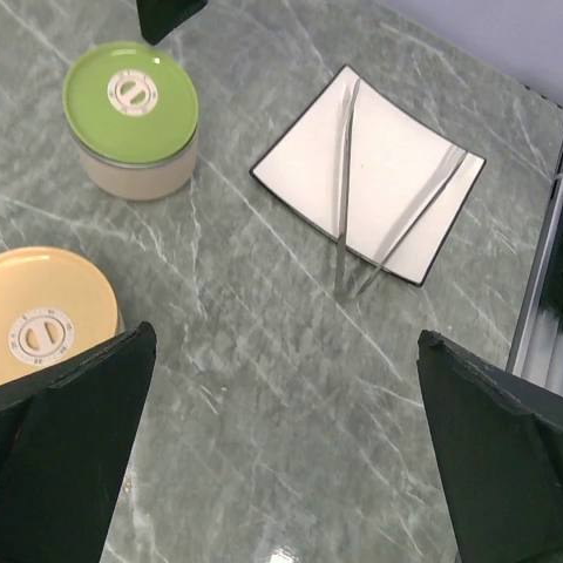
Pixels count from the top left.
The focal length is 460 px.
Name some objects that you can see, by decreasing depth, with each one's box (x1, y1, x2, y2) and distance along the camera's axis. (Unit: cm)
white square pad: [251, 67, 484, 285], 54.1 cm
green lid container: [63, 42, 199, 165], 41.2 cm

